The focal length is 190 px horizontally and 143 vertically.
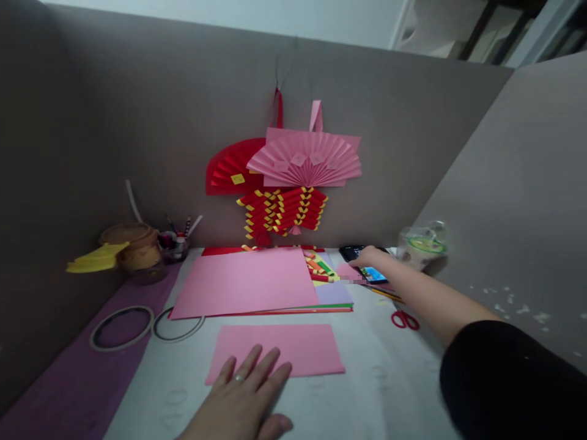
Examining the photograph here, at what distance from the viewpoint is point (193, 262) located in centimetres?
51.0

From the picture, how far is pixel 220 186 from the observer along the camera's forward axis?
40.0cm

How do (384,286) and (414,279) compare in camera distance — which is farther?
(384,286)

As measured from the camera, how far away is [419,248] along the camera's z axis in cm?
49.6

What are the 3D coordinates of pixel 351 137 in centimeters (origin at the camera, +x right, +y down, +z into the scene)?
(12.4, -23.6, 41.7)

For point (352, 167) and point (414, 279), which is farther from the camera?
point (352, 167)

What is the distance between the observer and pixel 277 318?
1.258 feet

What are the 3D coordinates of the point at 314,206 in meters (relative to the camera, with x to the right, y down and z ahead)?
(0.053, -0.044, 0.489)

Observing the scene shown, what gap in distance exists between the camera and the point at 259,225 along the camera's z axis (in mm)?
501

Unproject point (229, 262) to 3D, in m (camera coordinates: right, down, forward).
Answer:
(-0.170, 0.150, 0.502)

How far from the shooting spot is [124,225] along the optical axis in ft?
1.25

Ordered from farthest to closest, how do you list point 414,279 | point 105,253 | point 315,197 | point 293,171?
point 315,197
point 293,171
point 414,279
point 105,253

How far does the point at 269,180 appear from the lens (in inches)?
16.42

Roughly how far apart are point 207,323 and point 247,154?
43.5 centimetres

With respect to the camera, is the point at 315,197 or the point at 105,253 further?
the point at 315,197

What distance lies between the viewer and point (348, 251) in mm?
609

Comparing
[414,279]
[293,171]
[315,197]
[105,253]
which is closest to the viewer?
[105,253]

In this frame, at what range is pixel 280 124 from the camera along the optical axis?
14.36 inches

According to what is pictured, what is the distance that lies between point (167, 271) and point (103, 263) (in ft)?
0.74

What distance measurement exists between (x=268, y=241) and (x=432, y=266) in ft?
1.52

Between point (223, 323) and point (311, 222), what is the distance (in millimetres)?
347

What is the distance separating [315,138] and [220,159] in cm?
19.8

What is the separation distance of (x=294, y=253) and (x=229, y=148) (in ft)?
1.24
